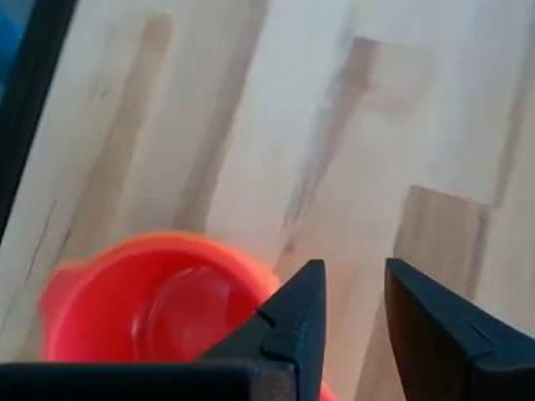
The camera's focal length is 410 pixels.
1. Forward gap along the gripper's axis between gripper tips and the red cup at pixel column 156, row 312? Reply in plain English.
In the gripper's forward direction, the gap from the tips to the red cup at pixel column 156, row 312 measures 2.4in.
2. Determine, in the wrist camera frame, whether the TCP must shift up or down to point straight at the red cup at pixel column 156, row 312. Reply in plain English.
In the wrist camera image, pointing straight at the red cup at pixel column 156, row 312 requires the gripper to move down.
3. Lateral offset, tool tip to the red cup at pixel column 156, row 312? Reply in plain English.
The left-right offset of the red cup at pixel column 156, row 312 with respect to the end effector is 3.4in to the left.
